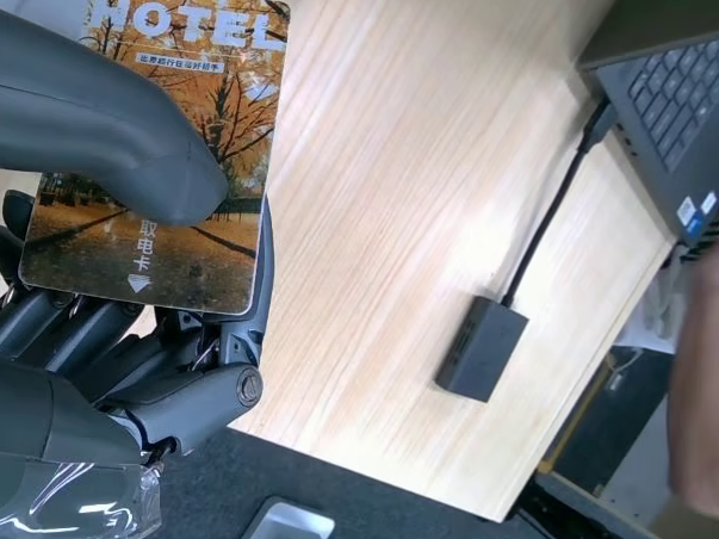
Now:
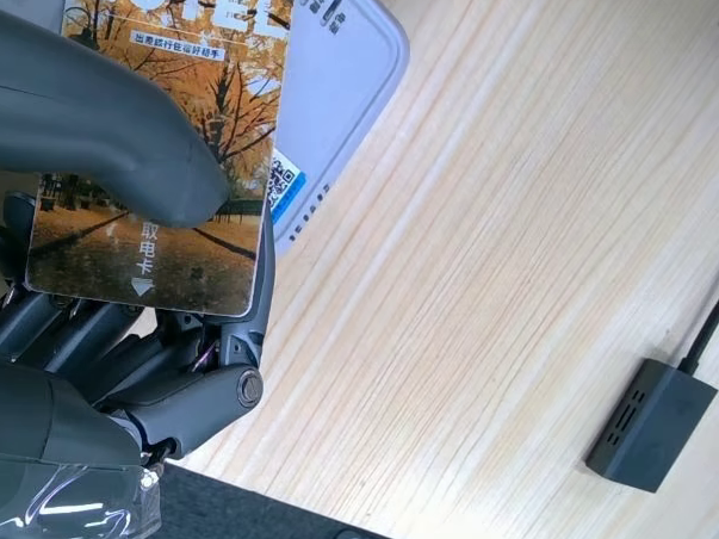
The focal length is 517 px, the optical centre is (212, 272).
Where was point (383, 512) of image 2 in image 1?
[273, 422]
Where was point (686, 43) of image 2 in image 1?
[488, 46]
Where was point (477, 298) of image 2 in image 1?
[342, 244]
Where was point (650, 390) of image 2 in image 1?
[478, 321]
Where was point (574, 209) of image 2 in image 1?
[414, 173]
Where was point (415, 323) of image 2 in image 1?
[293, 264]
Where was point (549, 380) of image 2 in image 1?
[403, 313]
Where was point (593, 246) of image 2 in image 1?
[431, 203]
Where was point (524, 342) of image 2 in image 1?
[381, 281]
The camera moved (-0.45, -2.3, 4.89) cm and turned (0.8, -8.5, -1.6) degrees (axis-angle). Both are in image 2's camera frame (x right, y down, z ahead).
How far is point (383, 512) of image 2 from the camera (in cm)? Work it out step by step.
Same point in image 1: (273, 422)
Lens distortion: small
Without the rotation = (273, 422) rotated by (-0.8, 8.5, 1.6) degrees = (349, 437)
Disparity in y = 437 - 512 = -75 px
Pixels from centre = 437 - 272 = 165 px
Depth = (focal length * move down - pixels from centre * move ahead) / disparity = (517 * (-2.3) - 165 * 4.89) / (-75) = (-1189.1 - 806.85) / (-75) = -1995.95 / (-75) = 26.6 cm
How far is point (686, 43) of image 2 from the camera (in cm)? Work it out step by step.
Same point in image 1: (488, 46)
Lens distortion: small
Without the rotation = (488, 46) rotated by (-0.8, 8.5, 1.6) degrees = (601, 42)
Disparity in x = 601 - 686 = -85 px
Pixels from centre = 601 - 212 = 389 px
Depth = (focal length * move right - pixels from centre * move ahead) / disparity = (517 * (-0.45) - 389 * 4.89) / (-85) = (-232.65 - 1902.21) / (-85) = -2134.86 / (-85) = 25.1 cm
